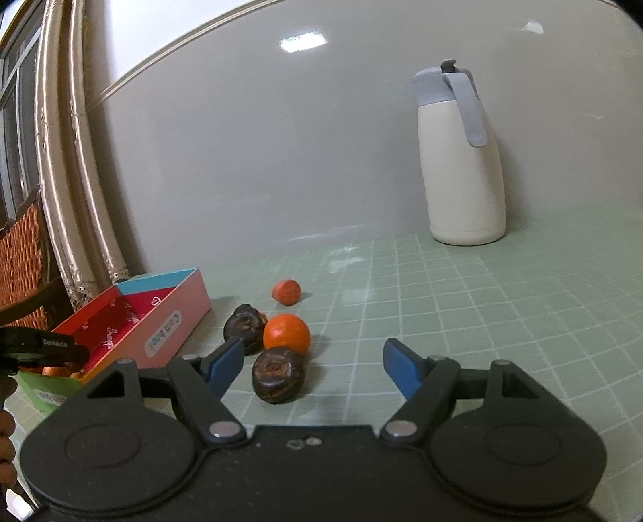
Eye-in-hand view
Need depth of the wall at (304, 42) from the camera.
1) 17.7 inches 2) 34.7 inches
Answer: 1
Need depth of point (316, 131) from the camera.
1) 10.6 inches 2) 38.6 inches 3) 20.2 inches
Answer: 3
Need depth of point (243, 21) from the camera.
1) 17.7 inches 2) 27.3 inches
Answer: 1
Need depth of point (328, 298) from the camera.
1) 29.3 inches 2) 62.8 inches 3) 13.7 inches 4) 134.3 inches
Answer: 3
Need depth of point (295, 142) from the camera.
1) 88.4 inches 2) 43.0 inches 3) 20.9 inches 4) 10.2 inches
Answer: 3
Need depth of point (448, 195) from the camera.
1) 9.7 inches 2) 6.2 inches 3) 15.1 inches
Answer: 3
